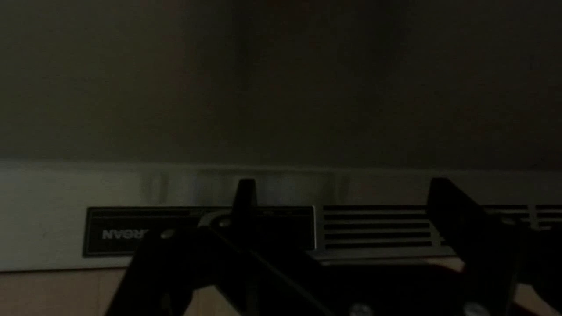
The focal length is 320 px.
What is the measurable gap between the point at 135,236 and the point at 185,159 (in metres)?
0.06

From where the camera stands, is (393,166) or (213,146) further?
(393,166)

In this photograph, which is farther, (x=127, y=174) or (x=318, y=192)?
(x=318, y=192)

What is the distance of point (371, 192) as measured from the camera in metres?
0.23

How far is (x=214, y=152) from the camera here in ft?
0.67

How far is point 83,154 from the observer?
197mm

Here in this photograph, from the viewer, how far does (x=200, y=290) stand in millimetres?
205

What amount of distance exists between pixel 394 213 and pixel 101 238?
7.74 inches

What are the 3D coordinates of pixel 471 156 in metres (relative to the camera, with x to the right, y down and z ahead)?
(0.136, -0.001, 0.233)

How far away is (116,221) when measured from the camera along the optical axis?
0.657ft

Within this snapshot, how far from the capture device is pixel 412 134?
201 mm

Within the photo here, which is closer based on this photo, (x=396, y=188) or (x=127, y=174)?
(x=127, y=174)

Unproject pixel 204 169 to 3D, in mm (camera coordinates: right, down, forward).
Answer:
(-52, 7, 214)

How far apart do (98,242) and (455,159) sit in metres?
0.25

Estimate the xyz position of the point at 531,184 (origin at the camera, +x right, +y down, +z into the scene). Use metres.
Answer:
(0.199, 0.020, 0.259)

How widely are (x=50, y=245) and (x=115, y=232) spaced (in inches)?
1.42

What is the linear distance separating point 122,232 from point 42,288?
53mm

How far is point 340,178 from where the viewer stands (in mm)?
231

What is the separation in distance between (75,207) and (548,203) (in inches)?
13.65

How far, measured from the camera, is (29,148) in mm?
187

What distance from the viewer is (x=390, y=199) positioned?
0.24m
